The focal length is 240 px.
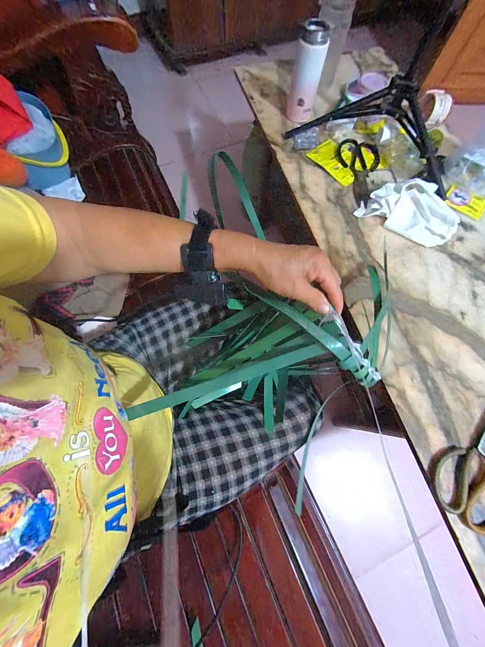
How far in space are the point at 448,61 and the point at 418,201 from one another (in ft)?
4.455

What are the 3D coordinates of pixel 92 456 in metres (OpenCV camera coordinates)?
(-0.136, 0.121, 0.219)

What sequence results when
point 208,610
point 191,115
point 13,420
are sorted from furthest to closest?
point 191,115
point 208,610
point 13,420

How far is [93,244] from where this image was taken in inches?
10.09

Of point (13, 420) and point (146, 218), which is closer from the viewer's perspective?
point (13, 420)

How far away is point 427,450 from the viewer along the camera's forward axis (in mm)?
390

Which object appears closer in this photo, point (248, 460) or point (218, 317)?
point (248, 460)

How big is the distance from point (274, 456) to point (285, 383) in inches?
4.92

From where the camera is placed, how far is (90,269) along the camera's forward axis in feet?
0.942

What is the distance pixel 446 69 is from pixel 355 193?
1.367 meters

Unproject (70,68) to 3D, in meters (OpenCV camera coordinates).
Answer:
(-0.459, -0.681, 0.644)

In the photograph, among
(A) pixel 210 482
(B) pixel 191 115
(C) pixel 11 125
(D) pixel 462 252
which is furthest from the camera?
(B) pixel 191 115

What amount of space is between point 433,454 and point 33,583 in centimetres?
50.0

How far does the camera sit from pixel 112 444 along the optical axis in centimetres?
24.6

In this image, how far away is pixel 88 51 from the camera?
2.070ft

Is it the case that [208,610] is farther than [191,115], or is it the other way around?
[191,115]

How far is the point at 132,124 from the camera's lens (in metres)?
0.776

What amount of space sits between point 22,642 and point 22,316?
0.222 meters

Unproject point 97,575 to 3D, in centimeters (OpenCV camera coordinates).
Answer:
(-11.6, 20.3, 19.4)

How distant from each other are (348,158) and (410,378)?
532mm

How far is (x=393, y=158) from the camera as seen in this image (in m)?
0.574

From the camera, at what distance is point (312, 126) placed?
599mm

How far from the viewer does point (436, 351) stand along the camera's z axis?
0.444 metres
